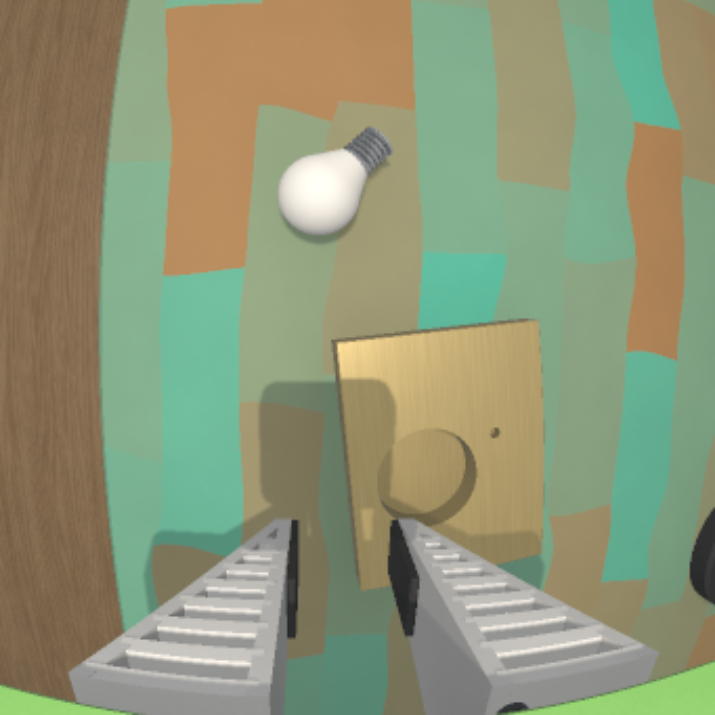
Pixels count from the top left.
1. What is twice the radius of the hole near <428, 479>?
Around 4.8 cm
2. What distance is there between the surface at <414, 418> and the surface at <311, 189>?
Around 10.8 cm
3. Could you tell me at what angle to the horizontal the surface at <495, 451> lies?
Around 0°
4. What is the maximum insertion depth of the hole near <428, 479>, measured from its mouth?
Around 1.6 cm
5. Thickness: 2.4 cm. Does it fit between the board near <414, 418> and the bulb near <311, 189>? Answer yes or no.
Yes
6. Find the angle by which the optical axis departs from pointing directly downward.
Around 10°
